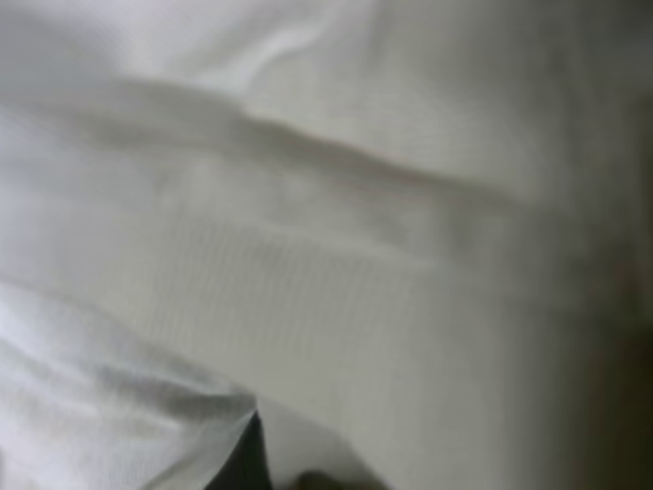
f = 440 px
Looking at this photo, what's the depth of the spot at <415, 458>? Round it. 10 cm
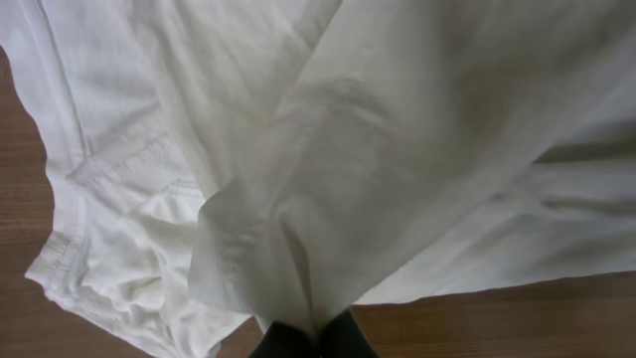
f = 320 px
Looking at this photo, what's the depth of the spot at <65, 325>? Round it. 23 cm
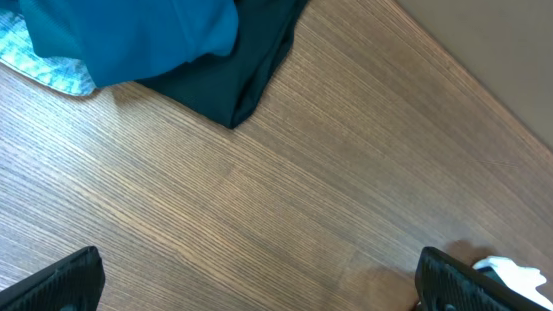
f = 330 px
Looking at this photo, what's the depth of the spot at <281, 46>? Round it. 31 cm
